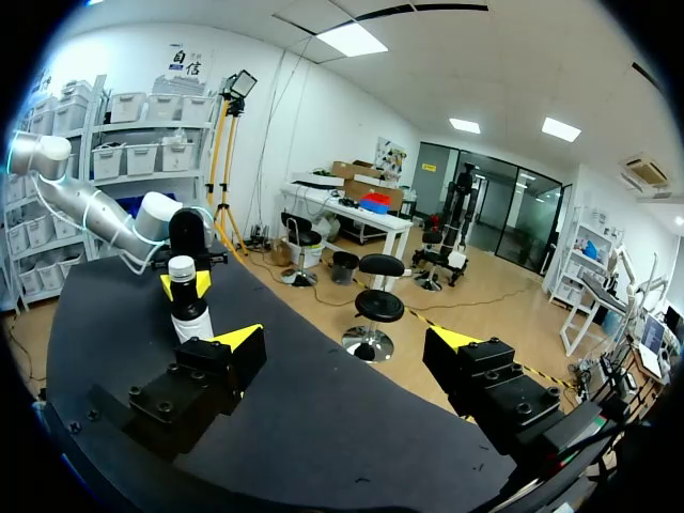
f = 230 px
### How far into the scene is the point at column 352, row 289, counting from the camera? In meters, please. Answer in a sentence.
I'd estimate 2.00 m.

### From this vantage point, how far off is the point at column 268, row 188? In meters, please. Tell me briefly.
Close to 2.27 m.

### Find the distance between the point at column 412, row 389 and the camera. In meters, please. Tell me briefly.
1.08 m or so.

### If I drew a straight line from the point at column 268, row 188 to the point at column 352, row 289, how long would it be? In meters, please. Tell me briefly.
Close to 1.40 m.

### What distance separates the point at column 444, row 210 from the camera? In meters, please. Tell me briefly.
Estimated at 2.52 m.

